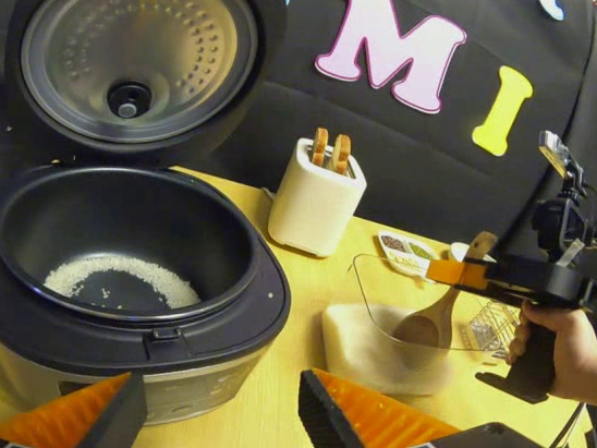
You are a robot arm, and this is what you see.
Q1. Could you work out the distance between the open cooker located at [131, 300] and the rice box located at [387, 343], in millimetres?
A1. 244 mm

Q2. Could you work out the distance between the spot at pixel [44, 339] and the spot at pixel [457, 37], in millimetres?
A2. 1031 mm

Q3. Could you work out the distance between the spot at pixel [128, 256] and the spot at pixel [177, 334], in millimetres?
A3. 197 mm

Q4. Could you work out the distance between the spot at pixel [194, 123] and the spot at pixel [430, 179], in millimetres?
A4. 762 mm

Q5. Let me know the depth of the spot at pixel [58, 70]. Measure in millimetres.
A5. 209 mm

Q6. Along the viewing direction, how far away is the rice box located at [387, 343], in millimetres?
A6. 310 mm

